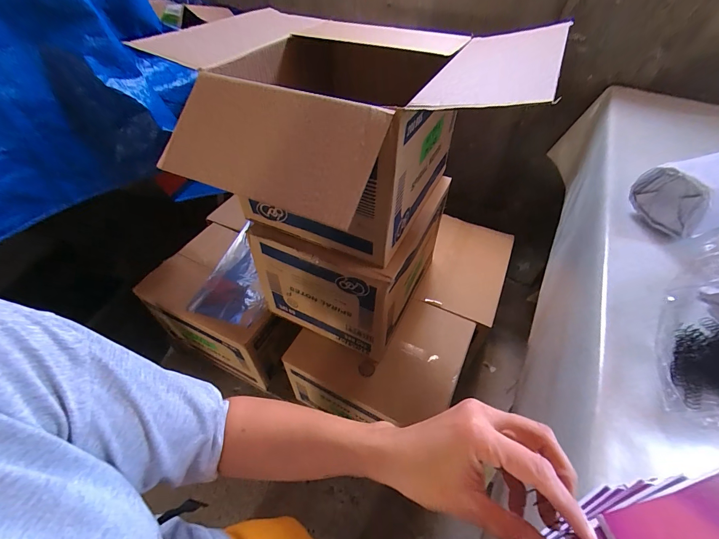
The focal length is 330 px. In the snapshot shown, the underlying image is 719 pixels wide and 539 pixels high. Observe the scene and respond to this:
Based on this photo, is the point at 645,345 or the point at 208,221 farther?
the point at 208,221

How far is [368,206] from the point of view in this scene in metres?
0.55

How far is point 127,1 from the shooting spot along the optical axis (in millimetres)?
780

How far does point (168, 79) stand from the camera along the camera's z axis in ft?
2.99

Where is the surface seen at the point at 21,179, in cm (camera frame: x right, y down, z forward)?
(-70.2, -18.8, 68.5)

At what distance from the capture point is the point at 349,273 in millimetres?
641

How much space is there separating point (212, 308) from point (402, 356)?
544 millimetres

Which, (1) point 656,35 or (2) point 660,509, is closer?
(2) point 660,509

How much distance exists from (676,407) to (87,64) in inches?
43.83

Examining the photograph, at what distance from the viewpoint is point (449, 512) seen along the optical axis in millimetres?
210

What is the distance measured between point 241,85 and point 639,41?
106.2 cm

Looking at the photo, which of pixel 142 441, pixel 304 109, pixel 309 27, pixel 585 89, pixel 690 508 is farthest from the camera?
pixel 585 89

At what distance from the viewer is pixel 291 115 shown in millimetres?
453

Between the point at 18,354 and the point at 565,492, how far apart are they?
1.021 feet

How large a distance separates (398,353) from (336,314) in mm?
231

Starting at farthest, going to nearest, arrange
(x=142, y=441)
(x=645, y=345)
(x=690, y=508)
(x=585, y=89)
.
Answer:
(x=585, y=89)
(x=645, y=345)
(x=142, y=441)
(x=690, y=508)

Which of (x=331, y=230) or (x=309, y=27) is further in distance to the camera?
(x=309, y=27)

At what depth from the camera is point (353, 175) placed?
424 millimetres

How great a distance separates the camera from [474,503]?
0.20m

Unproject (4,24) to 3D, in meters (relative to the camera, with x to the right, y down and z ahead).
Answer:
(-0.648, -0.447, 0.602)

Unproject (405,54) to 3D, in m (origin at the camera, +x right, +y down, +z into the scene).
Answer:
(0.084, -0.393, 0.604)

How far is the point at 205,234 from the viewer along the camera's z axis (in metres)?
1.09

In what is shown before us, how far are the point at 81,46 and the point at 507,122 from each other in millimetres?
1171
